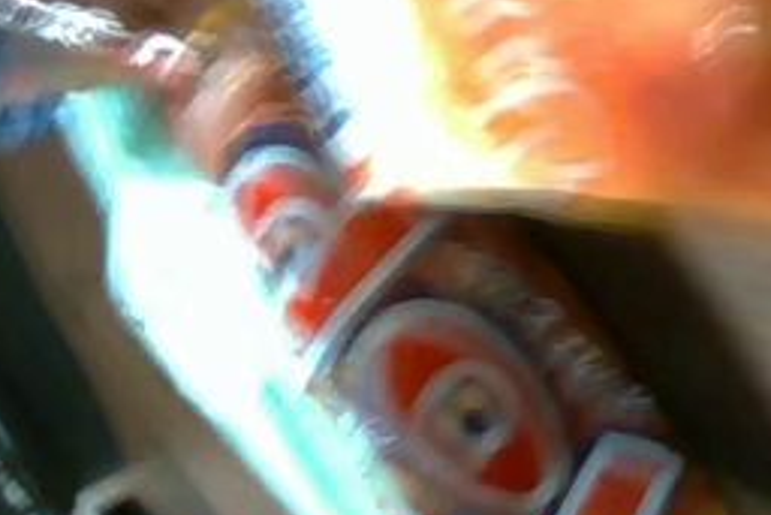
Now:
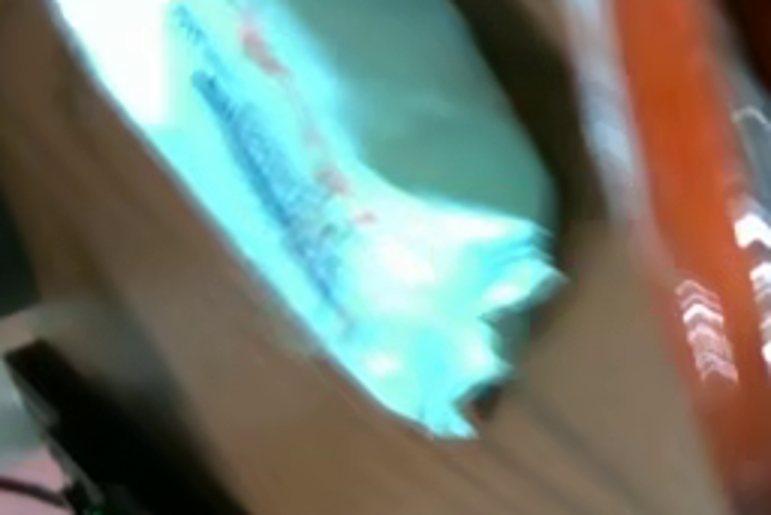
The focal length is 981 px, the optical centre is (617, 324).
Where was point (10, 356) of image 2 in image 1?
[106, 513]
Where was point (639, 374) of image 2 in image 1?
out of view
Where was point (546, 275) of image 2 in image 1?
out of view
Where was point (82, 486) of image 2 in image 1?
out of view
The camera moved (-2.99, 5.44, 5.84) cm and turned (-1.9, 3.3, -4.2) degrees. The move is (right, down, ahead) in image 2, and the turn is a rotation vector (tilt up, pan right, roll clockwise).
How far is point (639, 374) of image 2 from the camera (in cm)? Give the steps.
Match in image 1: out of view, so can't triangulate
Depth by eye ≈ 15.3 cm
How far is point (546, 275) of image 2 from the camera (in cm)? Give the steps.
Match in image 1: out of view, so can't triangulate
Depth by eye ≈ 12.6 cm
